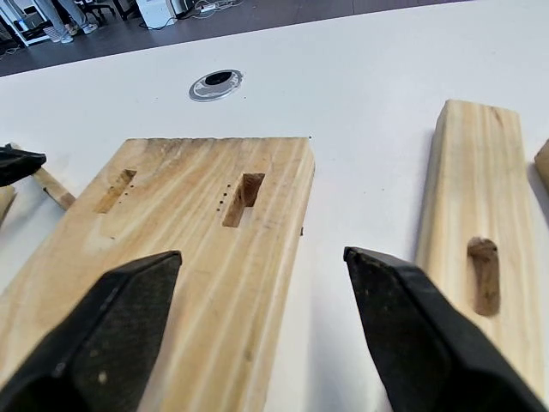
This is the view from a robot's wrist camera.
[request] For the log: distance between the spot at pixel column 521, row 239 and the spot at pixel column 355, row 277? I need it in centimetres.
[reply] About 7.8 cm, straight-line.
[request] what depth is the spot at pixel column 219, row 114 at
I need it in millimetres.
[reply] It's roughly 242 mm from the lens.
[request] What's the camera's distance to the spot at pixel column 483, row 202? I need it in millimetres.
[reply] The depth is 121 mm.
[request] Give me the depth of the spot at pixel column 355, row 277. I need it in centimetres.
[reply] I'd estimate 9.1 cm.
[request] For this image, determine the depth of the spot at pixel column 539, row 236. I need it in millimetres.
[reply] Maybe 127 mm.
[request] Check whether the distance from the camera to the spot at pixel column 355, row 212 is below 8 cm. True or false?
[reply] false
